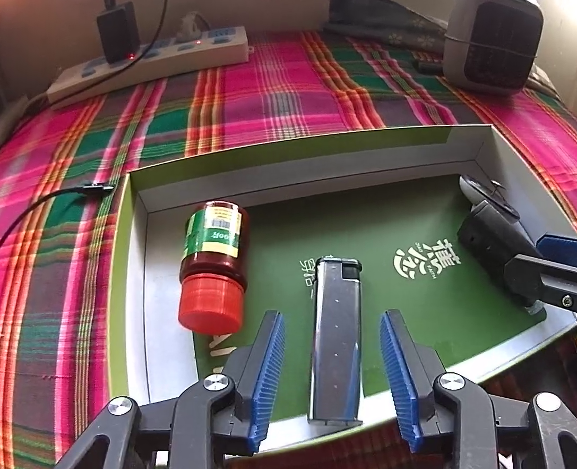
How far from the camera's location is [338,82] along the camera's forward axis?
0.30 meters

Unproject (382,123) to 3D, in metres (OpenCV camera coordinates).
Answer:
(0.076, -0.092, 0.252)

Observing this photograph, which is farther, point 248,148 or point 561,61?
point 561,61

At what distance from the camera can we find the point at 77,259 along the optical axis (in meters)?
0.17

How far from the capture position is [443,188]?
199 millimetres

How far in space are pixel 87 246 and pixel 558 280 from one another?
0.834ft

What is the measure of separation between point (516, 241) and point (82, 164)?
12.26 inches

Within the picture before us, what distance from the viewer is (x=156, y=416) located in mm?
72

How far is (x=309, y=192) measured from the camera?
0.20 m

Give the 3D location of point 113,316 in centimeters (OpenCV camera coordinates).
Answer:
(-7.2, 3.3, 11.7)

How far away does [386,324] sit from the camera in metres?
0.10

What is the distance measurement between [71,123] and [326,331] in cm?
32.7

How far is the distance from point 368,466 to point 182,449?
0.296 ft

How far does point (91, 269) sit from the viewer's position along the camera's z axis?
0.554 feet

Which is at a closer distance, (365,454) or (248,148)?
(365,454)

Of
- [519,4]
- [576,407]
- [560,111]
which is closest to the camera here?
[576,407]

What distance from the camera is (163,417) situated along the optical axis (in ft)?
0.23

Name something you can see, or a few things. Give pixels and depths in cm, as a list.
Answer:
- box [488,151]: 19.9 cm
- tray [140,299]: 15.1 cm
- lighter [336,337]: 13.2 cm
